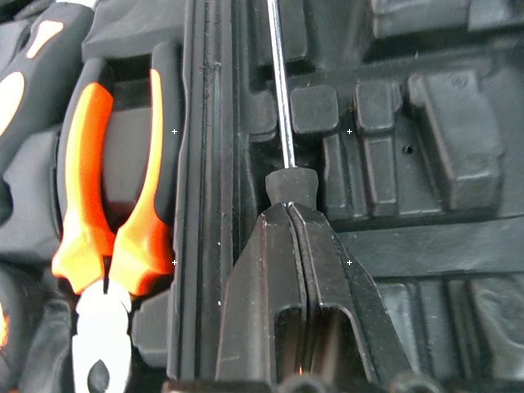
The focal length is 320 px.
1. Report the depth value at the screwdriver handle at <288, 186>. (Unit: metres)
Around 0.13 m.
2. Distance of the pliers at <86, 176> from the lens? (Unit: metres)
It's roughly 0.13 m from the lens.
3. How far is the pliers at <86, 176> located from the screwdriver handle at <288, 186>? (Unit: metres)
About 0.08 m apart.
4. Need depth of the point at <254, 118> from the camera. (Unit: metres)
Roughly 0.12 m from the viewpoint.
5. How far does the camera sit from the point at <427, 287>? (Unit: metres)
It's roughly 0.10 m from the lens.
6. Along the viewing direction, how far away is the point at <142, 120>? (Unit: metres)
0.14 m or so.
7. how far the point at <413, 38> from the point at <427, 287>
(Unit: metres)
Straight line: 0.10 m.
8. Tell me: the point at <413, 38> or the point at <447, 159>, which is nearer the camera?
the point at <447, 159>
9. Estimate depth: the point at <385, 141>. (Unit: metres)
The depth is 0.11 m.
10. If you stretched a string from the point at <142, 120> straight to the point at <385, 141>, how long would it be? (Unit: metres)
Straight line: 0.10 m.
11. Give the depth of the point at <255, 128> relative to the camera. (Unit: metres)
The depth is 0.12 m.
